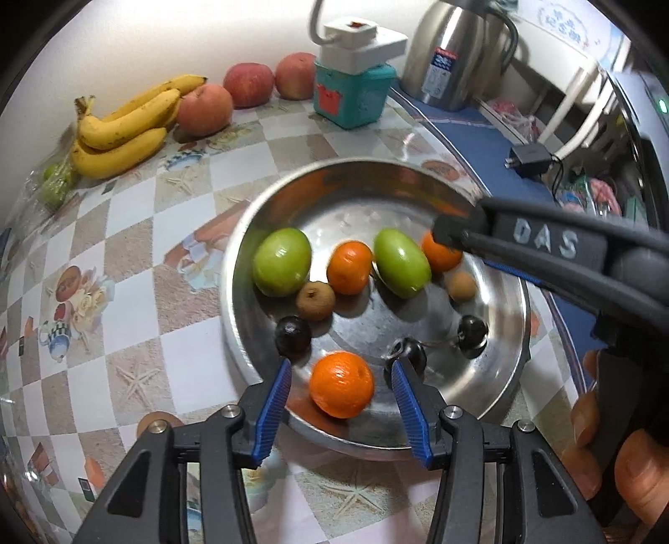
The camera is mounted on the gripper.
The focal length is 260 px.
Query: would the green fruit @ (x=282, y=261) be more than 1.8 centimeters across
Result: Yes.
Query: How far should the jaws open to grab the small round brown fruit @ (x=314, y=301) in cm? Tell me briefly.
Result: Best guess: 2.5 centimeters.
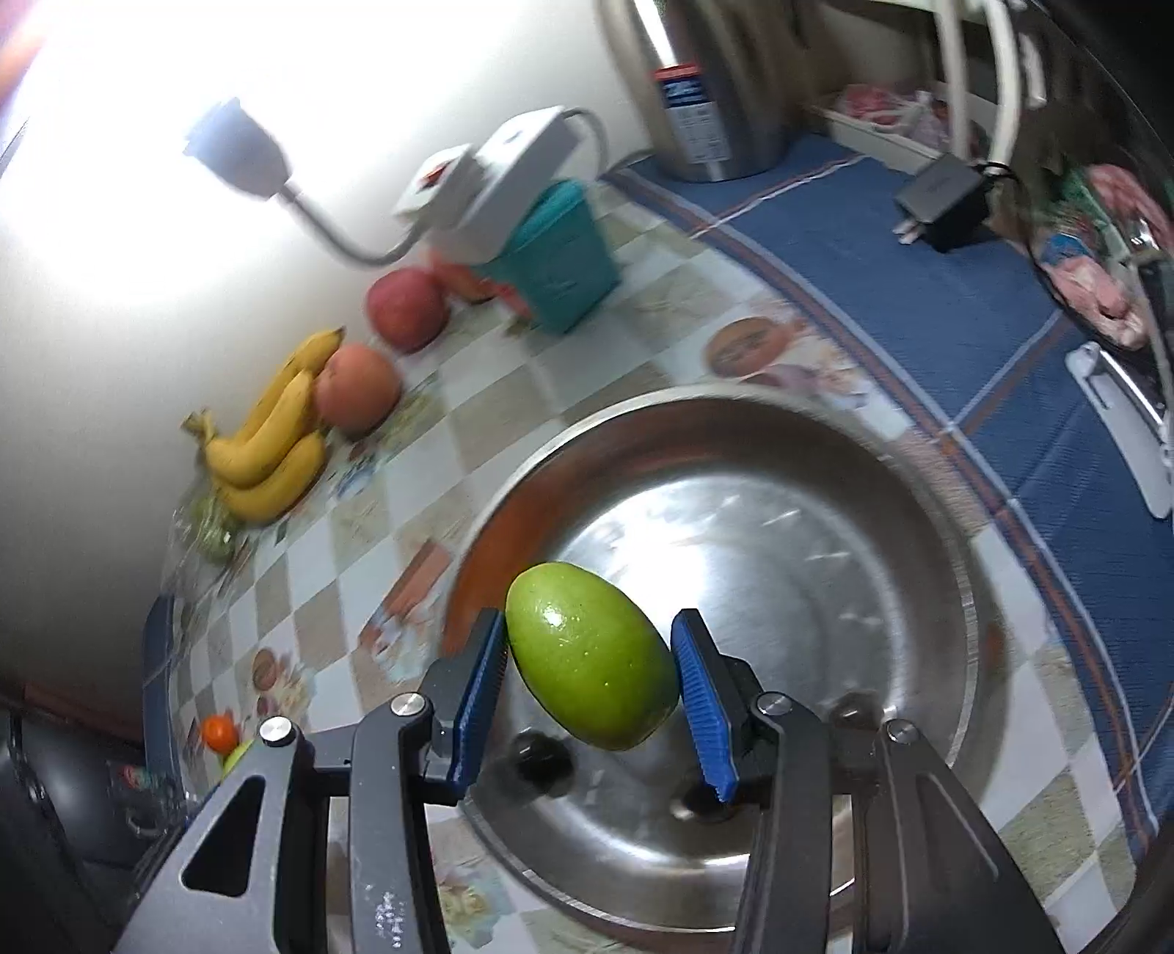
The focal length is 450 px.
Query: How far should the jaws open to grab the lighter green fruit @ (x=588, y=654) in cm? Tell me briefly.
Result: Best guess: 3.3 centimeters.
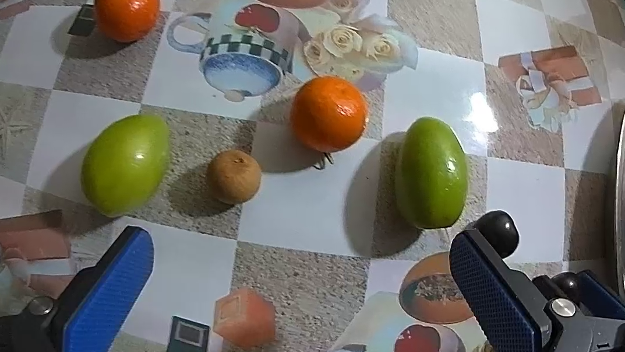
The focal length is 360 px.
Query: How far should the jaws open to grab the small brown fruit @ (x=232, y=173) in cm? Tell me briefly.
Result: Best guess: 2.4 centimeters.
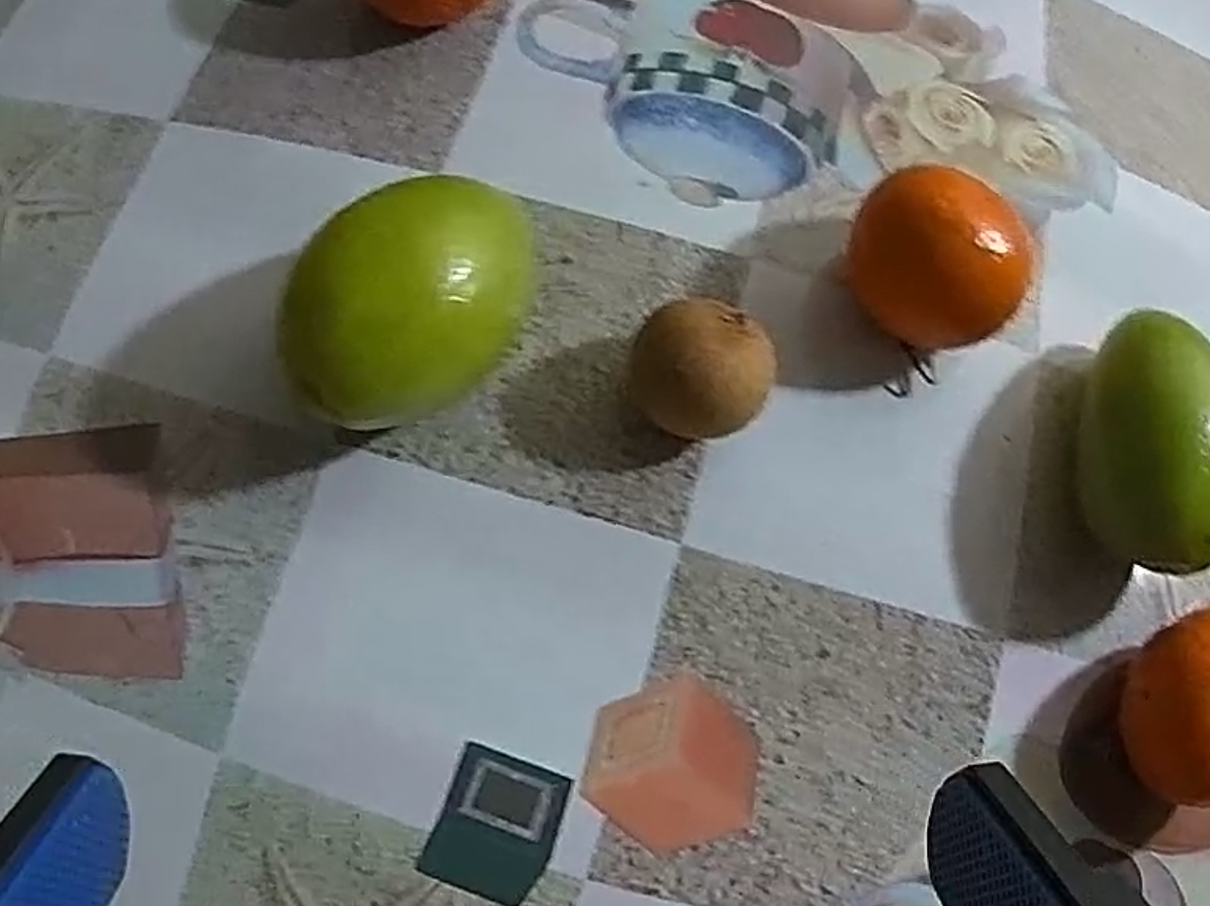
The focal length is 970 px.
Query: How far should the jaws open to grab the large green fruit @ (x=403, y=306) in cm? Tell me briefly.
Result: Best guess: 4.8 centimeters.
